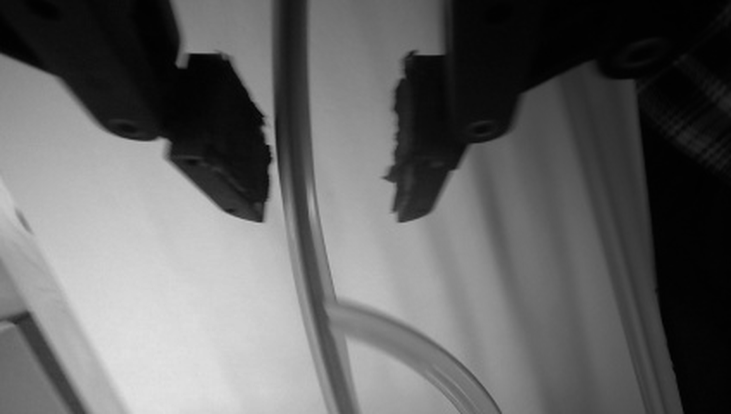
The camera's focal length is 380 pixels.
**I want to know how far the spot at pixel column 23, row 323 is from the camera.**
131.3cm

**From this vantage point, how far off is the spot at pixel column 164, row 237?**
31.3cm

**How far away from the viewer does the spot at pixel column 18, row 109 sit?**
31.0cm

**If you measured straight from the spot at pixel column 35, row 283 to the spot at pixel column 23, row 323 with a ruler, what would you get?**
129.4cm

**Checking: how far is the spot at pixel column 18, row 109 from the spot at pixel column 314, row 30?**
27.0cm

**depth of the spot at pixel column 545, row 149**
22.5cm

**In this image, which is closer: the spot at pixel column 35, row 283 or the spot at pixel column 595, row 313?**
the spot at pixel column 595, row 313

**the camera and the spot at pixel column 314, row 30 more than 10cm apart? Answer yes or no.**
yes

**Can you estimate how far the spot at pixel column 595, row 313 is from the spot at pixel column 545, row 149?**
11.7cm

